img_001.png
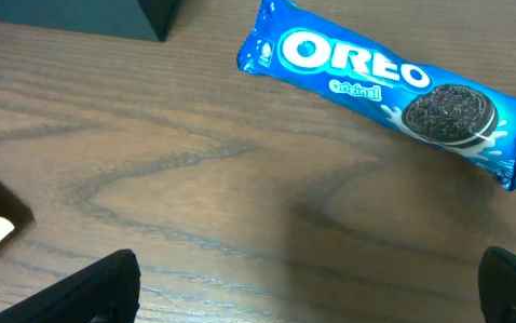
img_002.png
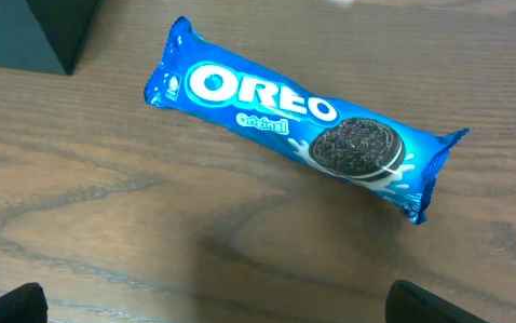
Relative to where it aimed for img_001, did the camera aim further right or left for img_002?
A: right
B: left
A: right
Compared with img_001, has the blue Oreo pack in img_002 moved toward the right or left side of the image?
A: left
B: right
A: left
